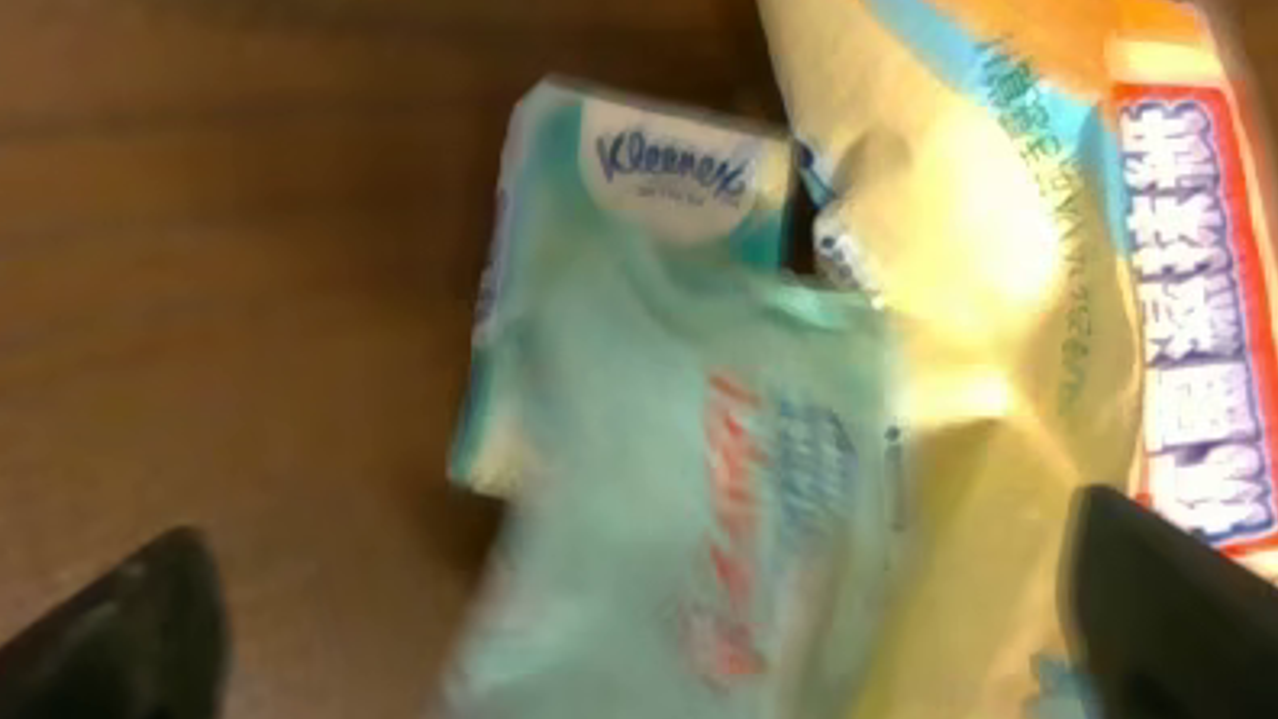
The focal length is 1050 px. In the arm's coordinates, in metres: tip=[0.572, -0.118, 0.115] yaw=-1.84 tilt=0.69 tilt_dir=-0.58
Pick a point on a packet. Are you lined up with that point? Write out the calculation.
Packet: at (614, 156)
Going straight down, the gripper lands at: (471, 518)
Offset right in the image: about 0.022 m
Offset up in the image: about 0.068 m
Image right, in the arm's axes = (cos(yaw), sin(yaw)) = (cos(-1.84), sin(-1.84)) = (-0.266, -0.964)
Image up, in the arm's axes = (-sin(yaw), cos(yaw)) = (0.964, -0.266)
Move = offset right * image right + offset up * image up = 0.022 * (-0.266, -0.964) + 0.068 * (0.964, -0.266) = (0.060, -0.039) m
Goal = tip + move = (0.572, -0.118) + (0.060, -0.039) = (0.632, -0.157) m
Distance to move = sqrt(0.060^2 + (-0.039)^2) = 0.072 m
Lined up (within 0.02 m)? 0.072 >= 0.02, so no
